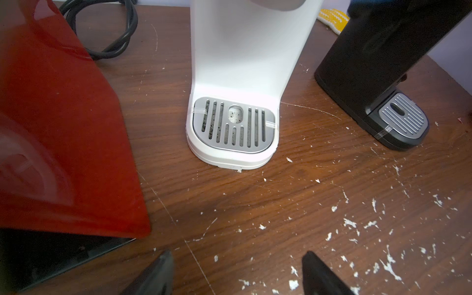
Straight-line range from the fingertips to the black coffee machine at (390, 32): 31.3 centimeters.
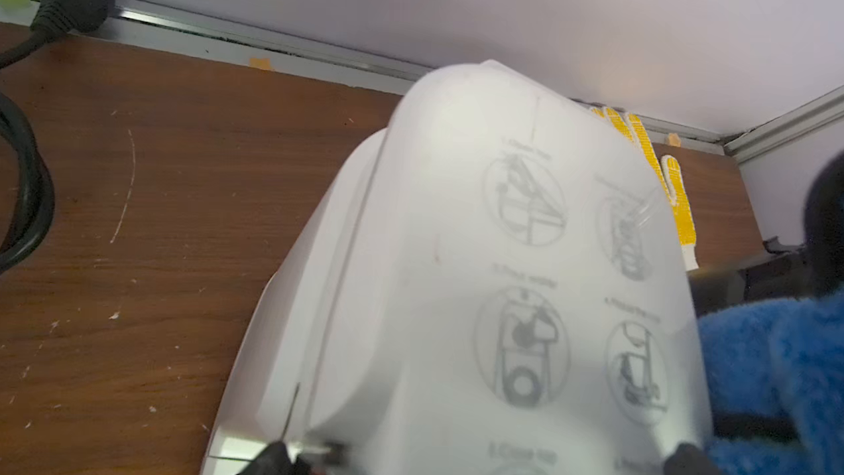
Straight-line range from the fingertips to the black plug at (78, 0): 35.7 centimeters.
